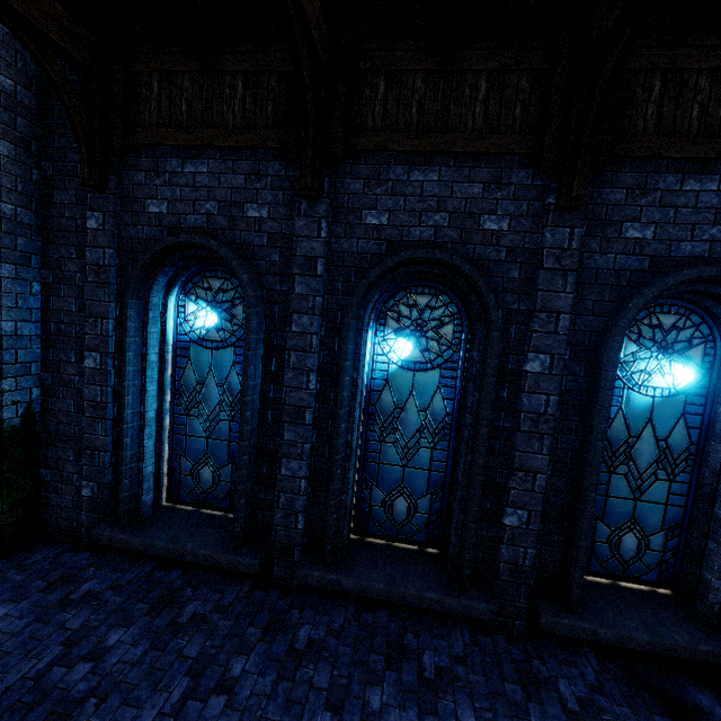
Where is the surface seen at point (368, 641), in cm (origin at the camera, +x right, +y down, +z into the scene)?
(10, 341, 437)

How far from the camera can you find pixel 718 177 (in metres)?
3.92

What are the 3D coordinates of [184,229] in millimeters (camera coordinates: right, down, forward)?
(-2382, -1773, 4871)

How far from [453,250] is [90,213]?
4944 millimetres

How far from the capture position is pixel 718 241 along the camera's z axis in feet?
13.0

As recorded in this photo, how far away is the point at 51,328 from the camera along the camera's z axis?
530 cm

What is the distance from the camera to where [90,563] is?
5227mm

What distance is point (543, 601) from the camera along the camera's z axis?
14.5 feet

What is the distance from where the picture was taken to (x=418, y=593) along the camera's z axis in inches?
174

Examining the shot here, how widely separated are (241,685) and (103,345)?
4541mm

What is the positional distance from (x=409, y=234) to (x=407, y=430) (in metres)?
2.61

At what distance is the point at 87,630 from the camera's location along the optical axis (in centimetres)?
417

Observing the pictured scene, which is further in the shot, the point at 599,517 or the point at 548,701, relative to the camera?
the point at 599,517

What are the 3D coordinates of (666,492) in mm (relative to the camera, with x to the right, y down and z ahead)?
(3931, 1701, 4633)

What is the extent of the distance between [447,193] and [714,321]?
11.8 ft

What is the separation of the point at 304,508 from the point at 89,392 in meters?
3.54

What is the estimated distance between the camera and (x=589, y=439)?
417cm

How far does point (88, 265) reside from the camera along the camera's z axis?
16.6 feet

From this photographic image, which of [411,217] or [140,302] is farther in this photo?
[140,302]

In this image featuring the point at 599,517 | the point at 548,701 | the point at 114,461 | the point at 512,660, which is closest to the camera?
the point at 548,701

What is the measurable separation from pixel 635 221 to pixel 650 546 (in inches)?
162

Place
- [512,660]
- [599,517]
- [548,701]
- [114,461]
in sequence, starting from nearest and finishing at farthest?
[548,701] < [512,660] < [599,517] < [114,461]

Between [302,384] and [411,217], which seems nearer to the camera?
[411,217]
